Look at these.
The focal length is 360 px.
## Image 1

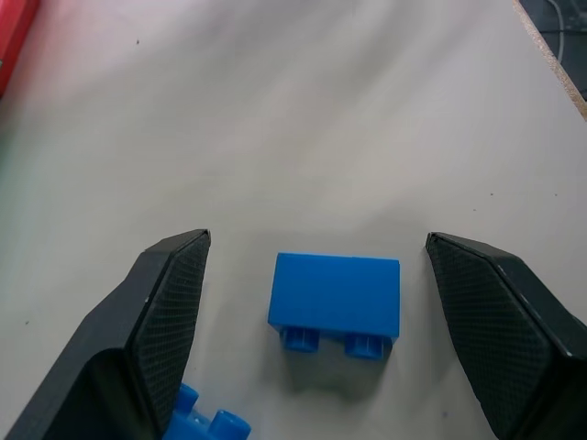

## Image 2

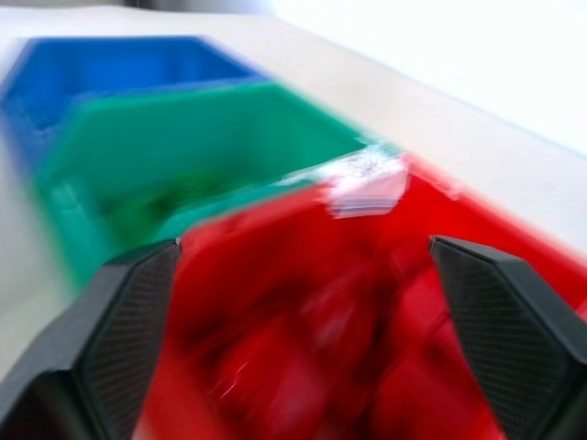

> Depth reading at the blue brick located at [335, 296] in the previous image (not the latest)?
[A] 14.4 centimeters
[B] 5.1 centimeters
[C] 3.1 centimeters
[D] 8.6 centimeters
[D]
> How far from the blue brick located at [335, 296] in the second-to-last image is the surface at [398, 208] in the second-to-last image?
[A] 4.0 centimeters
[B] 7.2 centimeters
[A]
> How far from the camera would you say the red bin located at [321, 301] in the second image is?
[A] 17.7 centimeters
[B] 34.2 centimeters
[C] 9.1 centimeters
[A]
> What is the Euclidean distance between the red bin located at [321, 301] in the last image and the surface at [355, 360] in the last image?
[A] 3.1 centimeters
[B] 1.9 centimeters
[A]
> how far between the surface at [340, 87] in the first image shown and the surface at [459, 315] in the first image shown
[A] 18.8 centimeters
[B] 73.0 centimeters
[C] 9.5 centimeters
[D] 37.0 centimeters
[C]
